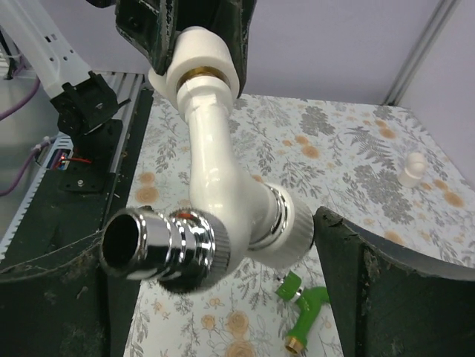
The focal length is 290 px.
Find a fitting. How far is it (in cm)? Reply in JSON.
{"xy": [180, 249], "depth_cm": 7.2}
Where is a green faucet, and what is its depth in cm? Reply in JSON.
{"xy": [309, 300], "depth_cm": 38.5}
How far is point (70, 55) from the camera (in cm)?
42.6
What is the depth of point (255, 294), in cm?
40.7
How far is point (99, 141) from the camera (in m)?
0.509
